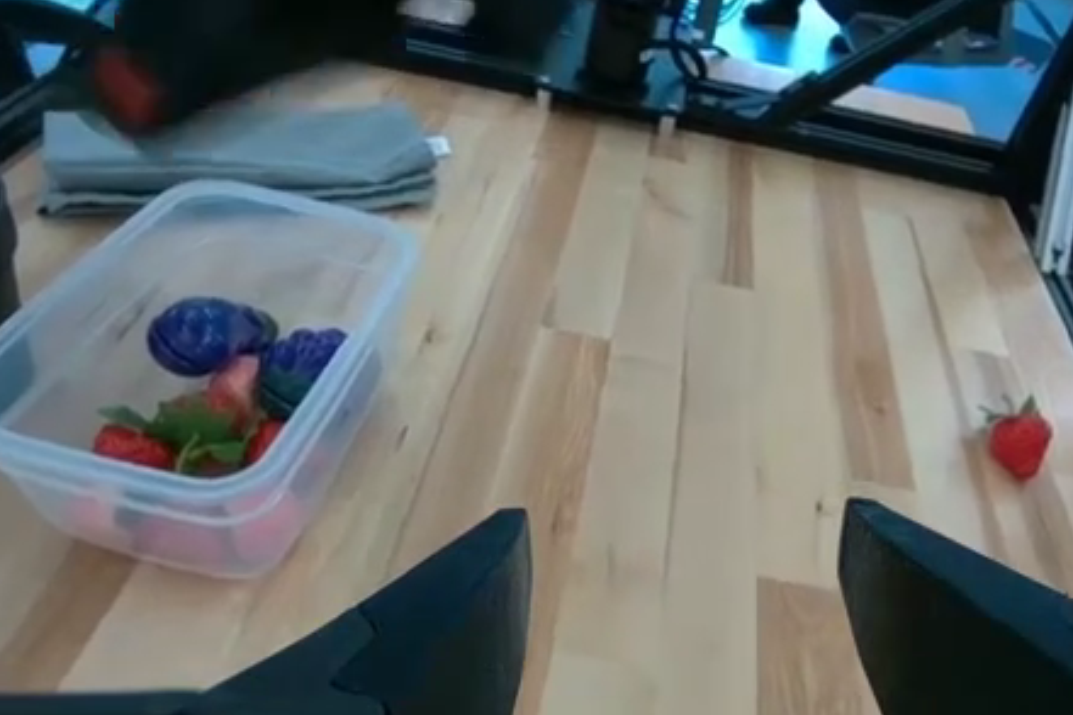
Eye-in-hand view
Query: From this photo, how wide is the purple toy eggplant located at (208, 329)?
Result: The width across the purple toy eggplant located at (208, 329) works out to 3.5 cm.
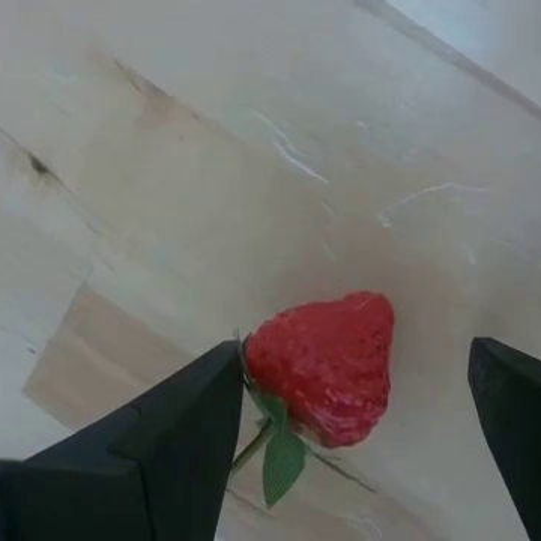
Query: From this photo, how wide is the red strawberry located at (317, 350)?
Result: The width across the red strawberry located at (317, 350) works out to 2.9 cm.
